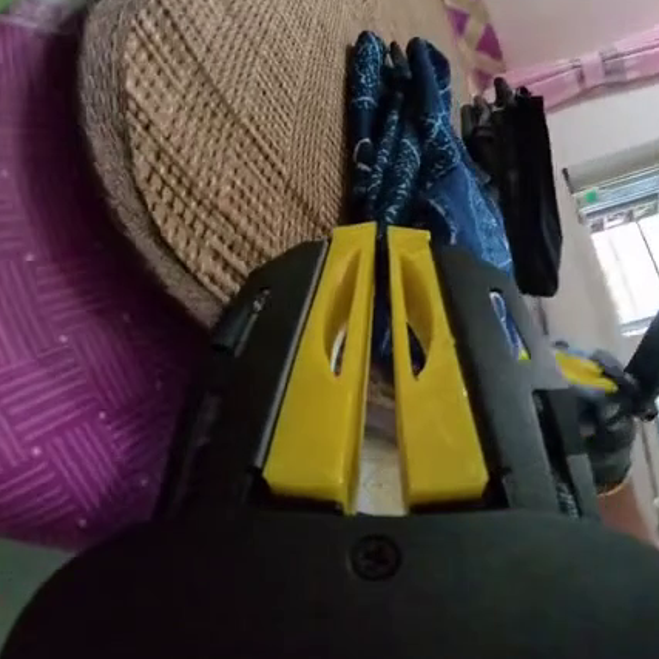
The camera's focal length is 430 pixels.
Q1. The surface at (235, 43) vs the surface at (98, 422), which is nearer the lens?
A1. That's the surface at (98, 422).

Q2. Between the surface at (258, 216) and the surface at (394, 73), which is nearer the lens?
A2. Closer: the surface at (258, 216)

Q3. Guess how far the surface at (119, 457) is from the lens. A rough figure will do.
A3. Estimated at 6 inches.

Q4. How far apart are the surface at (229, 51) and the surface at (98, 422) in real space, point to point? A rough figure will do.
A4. It's about 7 inches.

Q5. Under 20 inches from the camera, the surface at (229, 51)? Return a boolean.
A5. true

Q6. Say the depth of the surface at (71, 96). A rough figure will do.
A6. About 5 inches.

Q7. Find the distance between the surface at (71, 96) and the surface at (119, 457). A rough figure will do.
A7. ~5 inches

